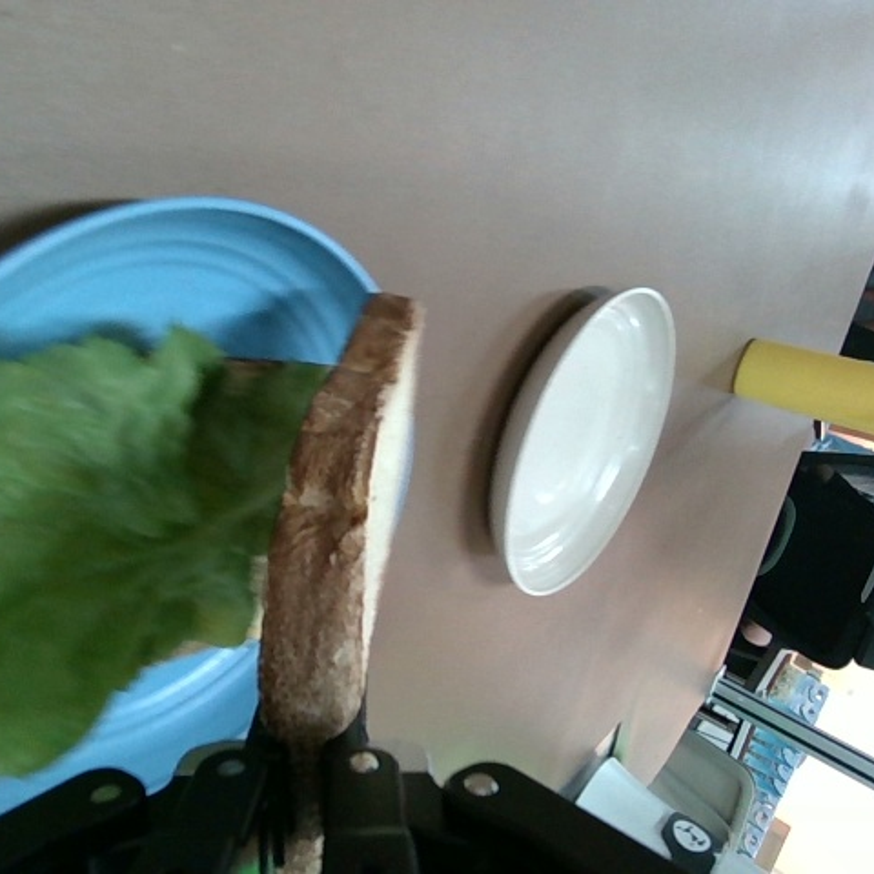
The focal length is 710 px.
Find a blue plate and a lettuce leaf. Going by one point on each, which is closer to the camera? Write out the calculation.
Blue plate: at (235, 272), depth: about 21.5 cm
Lettuce leaf: at (77, 528), depth: about 17.6 cm
Depths: 17.6 < 21.5
Answer: lettuce leaf
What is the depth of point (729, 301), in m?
0.626
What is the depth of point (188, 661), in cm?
26.0
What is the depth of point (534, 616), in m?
0.534
